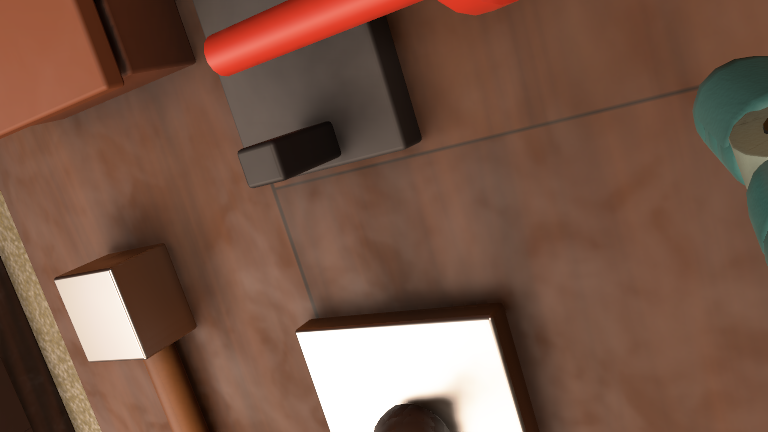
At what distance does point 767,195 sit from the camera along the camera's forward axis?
3.47 inches

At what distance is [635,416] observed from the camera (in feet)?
0.887

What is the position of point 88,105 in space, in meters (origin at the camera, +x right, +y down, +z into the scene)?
(-0.162, -0.061, 0.362)

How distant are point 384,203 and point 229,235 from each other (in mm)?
102

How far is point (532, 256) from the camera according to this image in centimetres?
27.1

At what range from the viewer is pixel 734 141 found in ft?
0.322

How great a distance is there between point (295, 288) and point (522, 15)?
0.586 ft

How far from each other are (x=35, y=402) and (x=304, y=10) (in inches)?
85.89

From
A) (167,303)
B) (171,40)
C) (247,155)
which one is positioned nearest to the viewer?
(247,155)

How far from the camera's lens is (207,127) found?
0.339m

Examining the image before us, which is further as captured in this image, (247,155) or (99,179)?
(99,179)

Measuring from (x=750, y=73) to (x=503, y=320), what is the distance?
186mm

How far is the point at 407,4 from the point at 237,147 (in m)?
0.159

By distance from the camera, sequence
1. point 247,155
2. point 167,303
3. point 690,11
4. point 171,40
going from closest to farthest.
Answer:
point 690,11 < point 247,155 < point 171,40 < point 167,303

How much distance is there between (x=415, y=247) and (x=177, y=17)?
16.1 centimetres

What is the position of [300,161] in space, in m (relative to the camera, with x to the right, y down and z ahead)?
(-0.032, -0.021, 0.257)

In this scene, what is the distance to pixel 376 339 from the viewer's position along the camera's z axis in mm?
307

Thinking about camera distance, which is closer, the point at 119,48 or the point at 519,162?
the point at 519,162

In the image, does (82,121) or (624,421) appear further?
(82,121)

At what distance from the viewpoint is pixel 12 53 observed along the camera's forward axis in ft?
0.992

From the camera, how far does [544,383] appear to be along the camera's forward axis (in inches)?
11.30

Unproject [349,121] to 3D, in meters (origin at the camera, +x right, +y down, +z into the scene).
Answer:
(-0.014, -0.039, 0.274)

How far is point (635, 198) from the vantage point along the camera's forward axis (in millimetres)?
243
